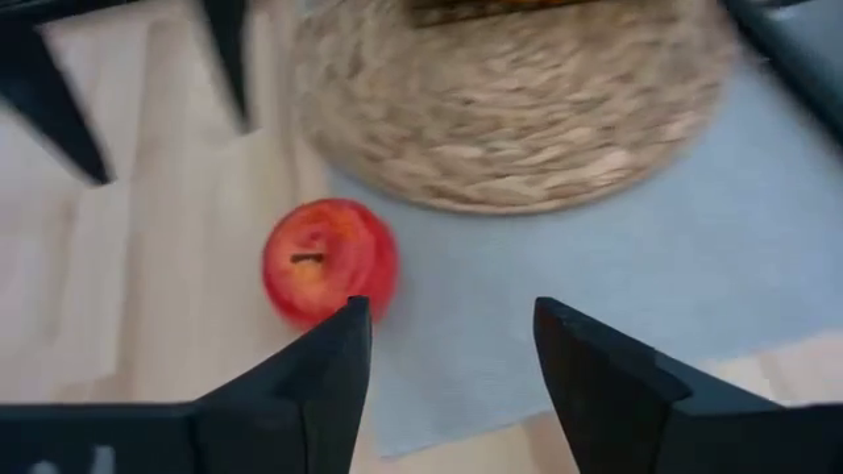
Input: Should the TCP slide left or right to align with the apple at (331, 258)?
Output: Left!
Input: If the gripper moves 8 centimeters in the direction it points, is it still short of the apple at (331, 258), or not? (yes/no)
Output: Yes.
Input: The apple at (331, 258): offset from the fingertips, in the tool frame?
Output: 5.8 centimeters left; 3.6 centimeters down; 11.9 centimeters forward.
